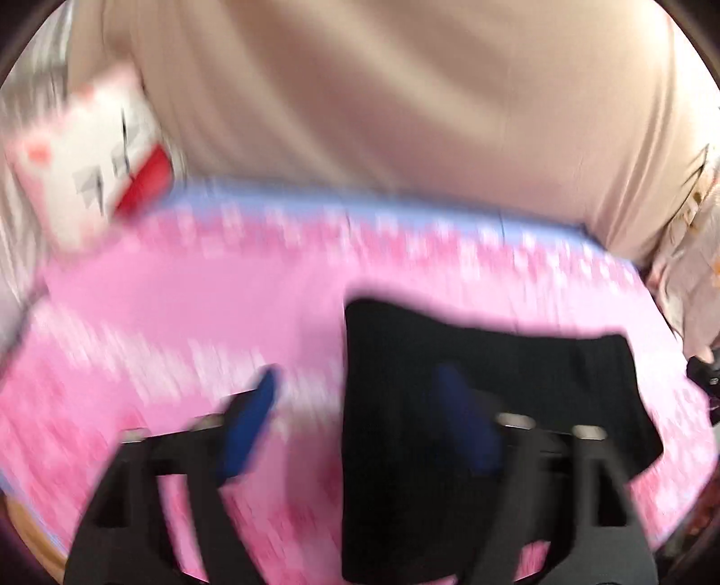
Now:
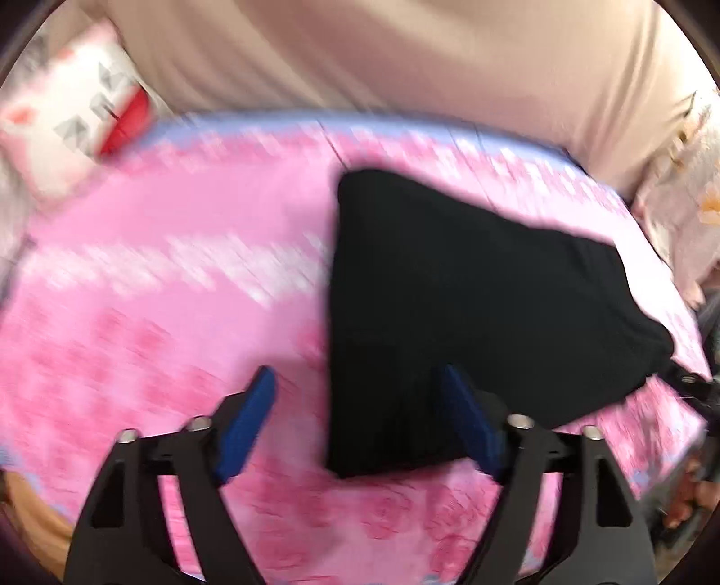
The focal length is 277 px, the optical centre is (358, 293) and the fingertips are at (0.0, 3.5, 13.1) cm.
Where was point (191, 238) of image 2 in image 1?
[212, 347]
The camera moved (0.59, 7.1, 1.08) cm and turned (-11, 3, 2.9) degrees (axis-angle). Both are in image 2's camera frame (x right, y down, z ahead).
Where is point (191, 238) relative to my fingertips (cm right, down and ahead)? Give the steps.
Match in image 1: (212, 347)
Lens distortion: too large to triangulate
Depth ≈ 24.0 cm
Right of the camera ≈ -17.0 cm
Down from the camera ≈ -5.5 cm
From the fingertips = (right, down, depth) - fingertips = (-17.0, -5.5, 24.0) - (0.0, 3.5, 13.1) = (-17.0, -9.0, 10.9) cm
If I closed now, would that point be between the fingertips? no
